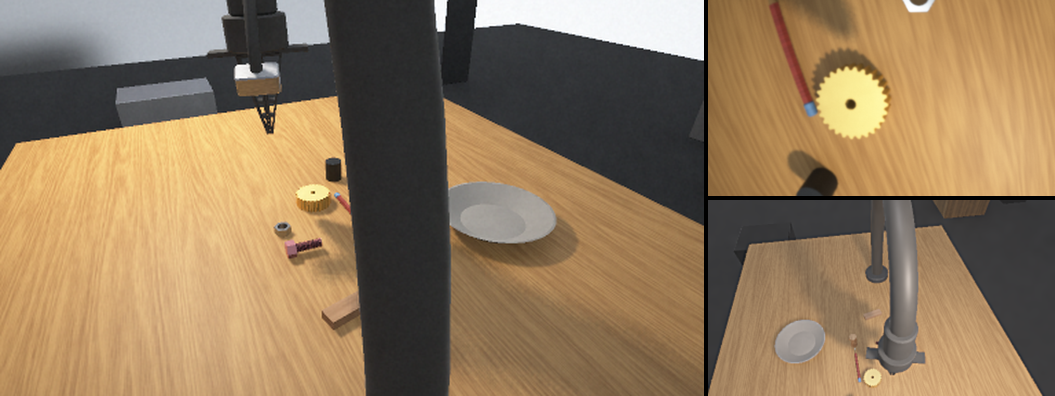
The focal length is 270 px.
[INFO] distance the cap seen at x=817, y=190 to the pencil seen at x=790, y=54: 3.9 inches.
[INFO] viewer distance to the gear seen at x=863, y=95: 7.0 inches.
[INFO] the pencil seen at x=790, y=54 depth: 7.5 inches.
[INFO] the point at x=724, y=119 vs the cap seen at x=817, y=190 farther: The point at x=724, y=119.
